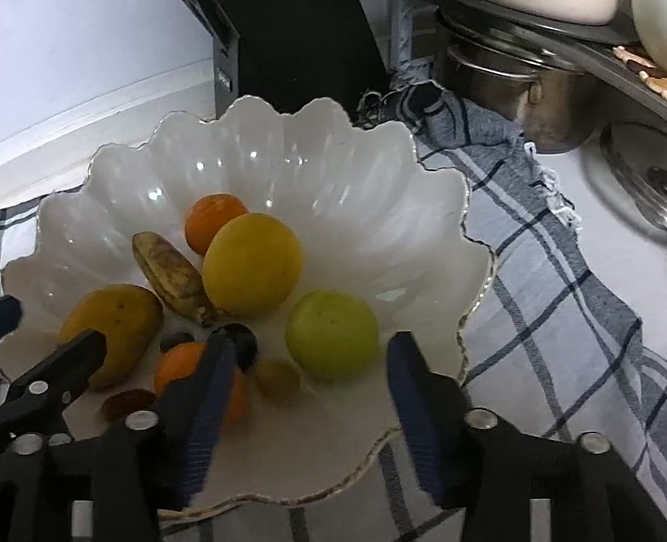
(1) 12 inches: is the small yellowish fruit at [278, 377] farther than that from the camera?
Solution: no
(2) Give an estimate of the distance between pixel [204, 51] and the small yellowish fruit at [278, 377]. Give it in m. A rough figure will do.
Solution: I get 0.35 meters.
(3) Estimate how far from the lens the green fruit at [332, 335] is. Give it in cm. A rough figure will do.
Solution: The green fruit at [332, 335] sits about 19 centimeters away.
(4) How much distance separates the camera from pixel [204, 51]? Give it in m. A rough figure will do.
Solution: The depth is 0.37 meters.
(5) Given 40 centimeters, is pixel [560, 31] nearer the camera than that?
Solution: yes
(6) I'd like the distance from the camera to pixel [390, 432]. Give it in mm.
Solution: Close to 148 millimeters.
